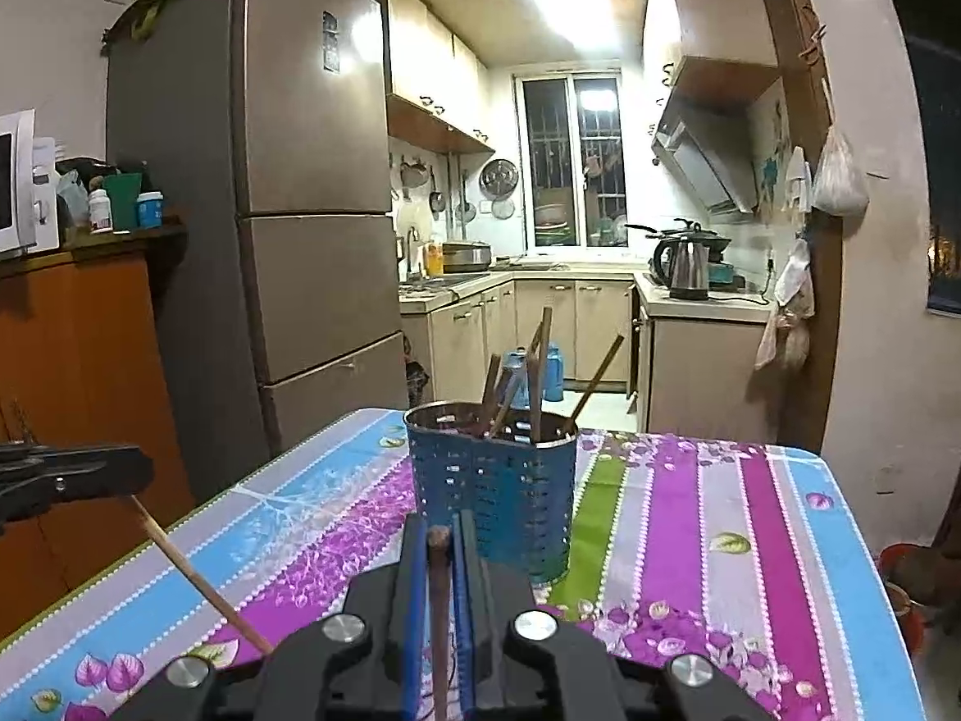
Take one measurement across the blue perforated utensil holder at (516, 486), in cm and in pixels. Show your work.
True size ≈ 13.9 cm
Opposite edges: (414, 485), (573, 500)
Size in pixels = √((573 - 414)² + (500 - 485)²) = 160 px
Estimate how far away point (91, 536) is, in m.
0.830
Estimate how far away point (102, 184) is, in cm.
78.8
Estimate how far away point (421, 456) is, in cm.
43.3
